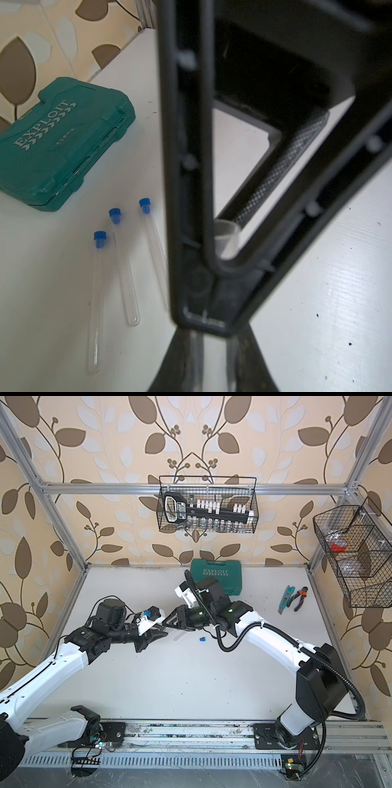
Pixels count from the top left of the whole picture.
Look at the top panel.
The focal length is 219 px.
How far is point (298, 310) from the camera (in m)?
0.265
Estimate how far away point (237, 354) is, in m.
0.066
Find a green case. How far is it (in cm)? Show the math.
Location: (47, 145)
Edge pixels: (0, 190), (101, 86)
Span in the image = sqrt((101 - 0)**2 + (190 - 86)**2) = 145 px
True span ~ 23.9 cm
Depth = focal length * true span / span in the image = 219 * 23.9 / 145 = 36.1 cm
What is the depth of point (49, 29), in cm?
46.5
